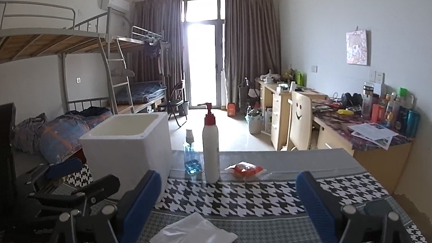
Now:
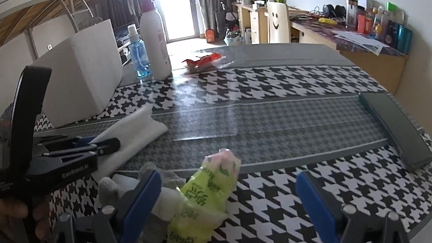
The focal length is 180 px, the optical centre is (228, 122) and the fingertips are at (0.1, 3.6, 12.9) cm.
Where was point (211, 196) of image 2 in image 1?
out of view
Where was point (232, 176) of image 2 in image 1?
out of view
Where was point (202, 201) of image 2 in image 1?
out of view
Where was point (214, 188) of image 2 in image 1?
out of view
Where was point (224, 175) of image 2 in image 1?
out of view
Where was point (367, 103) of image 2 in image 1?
[369, 212]
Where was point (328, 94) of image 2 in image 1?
[341, 207]
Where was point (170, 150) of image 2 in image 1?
out of view
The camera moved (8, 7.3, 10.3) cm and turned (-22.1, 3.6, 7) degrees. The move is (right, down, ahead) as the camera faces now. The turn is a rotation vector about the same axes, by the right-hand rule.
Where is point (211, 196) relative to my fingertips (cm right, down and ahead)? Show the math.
In image 1: out of view, so can't triangulate
Depth by eye ≈ 11.9 cm
Right of the camera ≈ -1.2 cm
Down from the camera ≈ 5.2 cm
From the fingertips = (right, down, depth) − fingertips = (-1.2, 5.2, 11.9) − (0.1, 3.6, 12.9) = (-1.3, 1.6, -1.0) cm
Between the fingers? maybe
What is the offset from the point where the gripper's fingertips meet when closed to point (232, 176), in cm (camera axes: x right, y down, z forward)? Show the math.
In image 1: out of view, so can't triangulate
Depth by eye ≈ 13.5 cm
Right of the camera = (x − centre x) × depth / focal length = (232 − 228) × 13.5 / 180 = 0.3 cm
Down from the camera = (y − centre y) × depth / focal length = (176 − 122) × 13.5 / 180 = 4.0 cm
From the fingertips = (right, down, depth) − fingertips = (0.3, 4.0, 13.5) − (0.1, 3.6, 12.9) = (0.2, 0.4, 0.6) cm
Between the fingers? yes
